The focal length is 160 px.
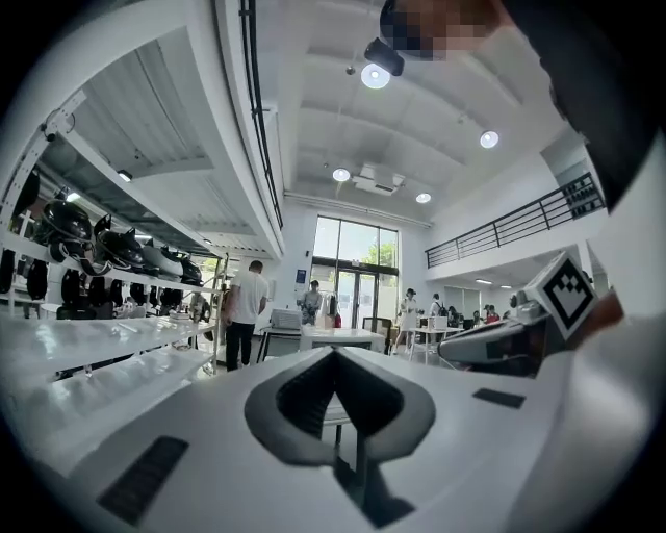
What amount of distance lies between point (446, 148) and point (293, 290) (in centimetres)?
679.1

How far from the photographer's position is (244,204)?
6.582ft

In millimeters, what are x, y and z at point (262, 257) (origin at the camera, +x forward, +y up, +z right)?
(5020, 373, -2291)

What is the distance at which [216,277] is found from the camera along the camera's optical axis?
4746 mm

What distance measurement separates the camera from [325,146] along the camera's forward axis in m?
4.320

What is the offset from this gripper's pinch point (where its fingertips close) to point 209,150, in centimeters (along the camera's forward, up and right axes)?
(95.0, 118.4, -116.5)

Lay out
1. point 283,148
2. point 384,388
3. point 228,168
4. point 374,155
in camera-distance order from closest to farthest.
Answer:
point 384,388 < point 228,168 < point 283,148 < point 374,155

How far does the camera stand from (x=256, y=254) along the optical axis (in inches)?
197.16

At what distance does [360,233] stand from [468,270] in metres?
4.077

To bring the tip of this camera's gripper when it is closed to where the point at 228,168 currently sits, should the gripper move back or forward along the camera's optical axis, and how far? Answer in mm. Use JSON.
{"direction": "forward", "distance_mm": 1207}

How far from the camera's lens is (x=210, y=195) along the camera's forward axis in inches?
84.21

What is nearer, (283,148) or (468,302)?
(283,148)

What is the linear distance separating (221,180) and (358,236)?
16.865 ft

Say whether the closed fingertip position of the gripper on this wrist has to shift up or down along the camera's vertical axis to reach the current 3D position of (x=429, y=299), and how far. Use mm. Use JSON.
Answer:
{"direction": "down", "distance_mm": 1181}

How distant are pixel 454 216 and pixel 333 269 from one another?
16.651ft

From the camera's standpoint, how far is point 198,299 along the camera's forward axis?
62.94 inches

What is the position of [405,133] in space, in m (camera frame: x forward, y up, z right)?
(3.529, 3.980, 2.179)

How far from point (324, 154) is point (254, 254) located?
413.5 cm

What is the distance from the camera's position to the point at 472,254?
13.312 feet

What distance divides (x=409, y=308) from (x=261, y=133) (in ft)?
15.952

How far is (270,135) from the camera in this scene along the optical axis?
9.180 ft

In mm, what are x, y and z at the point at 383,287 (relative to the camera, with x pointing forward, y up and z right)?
(5803, -729, 1991)

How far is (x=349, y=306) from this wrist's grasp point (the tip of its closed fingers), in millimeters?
5545

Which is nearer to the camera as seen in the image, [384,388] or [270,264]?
[384,388]

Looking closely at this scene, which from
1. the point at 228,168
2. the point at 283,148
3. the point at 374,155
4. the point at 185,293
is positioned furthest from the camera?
the point at 374,155

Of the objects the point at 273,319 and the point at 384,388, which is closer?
the point at 384,388

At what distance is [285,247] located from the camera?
525.8cm
